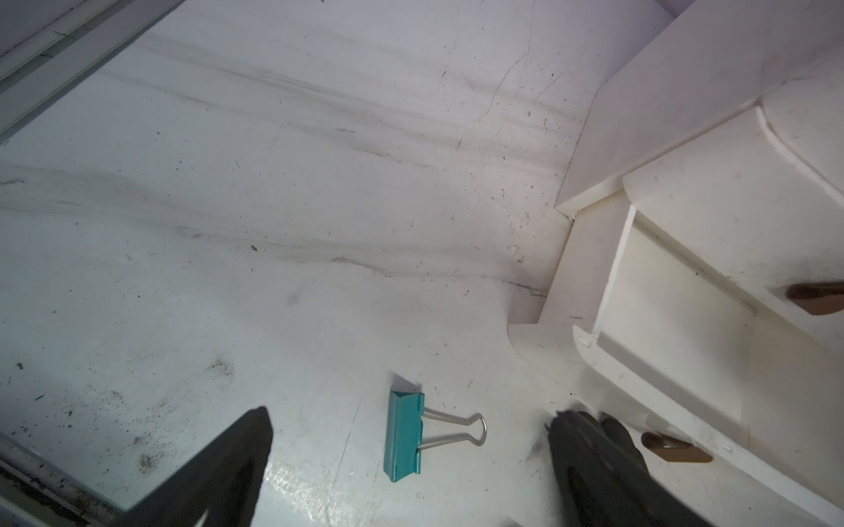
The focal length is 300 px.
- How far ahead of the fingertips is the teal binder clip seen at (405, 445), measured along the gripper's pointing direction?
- 68 mm.
